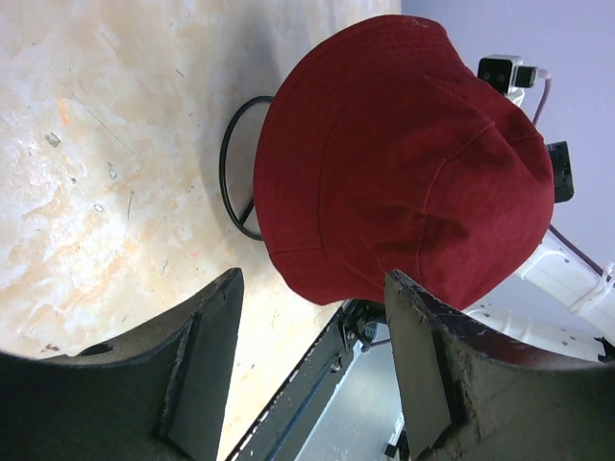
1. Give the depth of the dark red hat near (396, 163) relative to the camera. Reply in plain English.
Along the camera's viewing axis, the dark red hat near (396, 163) is 22.7 centimetres out.
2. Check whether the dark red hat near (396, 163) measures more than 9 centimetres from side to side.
Yes
